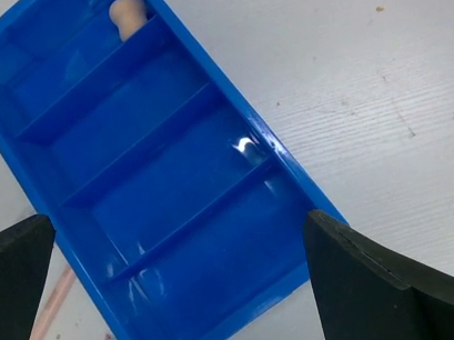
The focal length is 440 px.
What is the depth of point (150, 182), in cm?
43.5
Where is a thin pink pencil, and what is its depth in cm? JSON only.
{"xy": [58, 299], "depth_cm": 44.8}
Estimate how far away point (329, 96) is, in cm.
40.9
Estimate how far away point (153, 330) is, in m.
0.386
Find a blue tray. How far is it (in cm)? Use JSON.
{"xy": [175, 200], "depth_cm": 42.7}
